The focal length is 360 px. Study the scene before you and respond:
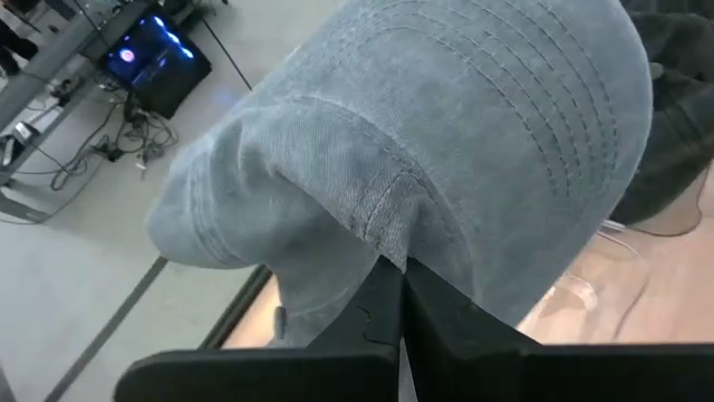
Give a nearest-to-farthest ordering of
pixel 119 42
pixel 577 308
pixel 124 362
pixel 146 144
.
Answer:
pixel 577 308 < pixel 124 362 < pixel 119 42 < pixel 146 144

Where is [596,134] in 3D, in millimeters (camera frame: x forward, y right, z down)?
(110, 72, -22)

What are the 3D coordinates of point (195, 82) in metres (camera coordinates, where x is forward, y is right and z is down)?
(2.338, -1.068, -0.800)

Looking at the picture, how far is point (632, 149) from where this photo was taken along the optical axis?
118 mm

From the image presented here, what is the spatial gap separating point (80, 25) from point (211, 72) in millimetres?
695

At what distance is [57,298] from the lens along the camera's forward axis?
75.00 inches

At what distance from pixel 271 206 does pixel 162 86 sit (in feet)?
8.239

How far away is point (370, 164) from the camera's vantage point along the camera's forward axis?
0.093 metres

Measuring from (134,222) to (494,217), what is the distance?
2.281 m

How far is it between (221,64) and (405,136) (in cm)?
262.1

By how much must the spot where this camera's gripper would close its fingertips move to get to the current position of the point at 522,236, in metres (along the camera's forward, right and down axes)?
(0.004, 0.041, -0.009)

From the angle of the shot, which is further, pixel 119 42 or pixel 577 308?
pixel 119 42

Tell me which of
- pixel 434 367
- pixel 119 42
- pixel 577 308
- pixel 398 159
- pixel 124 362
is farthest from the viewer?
pixel 119 42

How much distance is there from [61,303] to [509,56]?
8.072ft

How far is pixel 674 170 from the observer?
1.094 feet

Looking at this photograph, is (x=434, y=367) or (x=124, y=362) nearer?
(x=434, y=367)

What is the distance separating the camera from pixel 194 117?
2.212 m

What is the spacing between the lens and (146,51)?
2.067 meters

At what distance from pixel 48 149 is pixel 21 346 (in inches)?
56.25

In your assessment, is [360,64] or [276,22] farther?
[276,22]

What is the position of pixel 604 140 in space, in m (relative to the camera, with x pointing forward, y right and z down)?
(0.112, 0.076, -0.020)

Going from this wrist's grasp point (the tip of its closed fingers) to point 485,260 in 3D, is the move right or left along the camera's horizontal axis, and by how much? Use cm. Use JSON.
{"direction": "right", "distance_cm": 2.8}

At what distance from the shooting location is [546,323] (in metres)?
0.402

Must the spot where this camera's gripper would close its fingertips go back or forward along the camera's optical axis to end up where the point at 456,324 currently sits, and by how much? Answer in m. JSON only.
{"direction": "back", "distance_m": 0.045}

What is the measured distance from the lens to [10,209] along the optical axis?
7.065 feet

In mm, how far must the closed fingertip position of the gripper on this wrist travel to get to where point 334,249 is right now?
19

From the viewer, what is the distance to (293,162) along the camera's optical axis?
98 millimetres
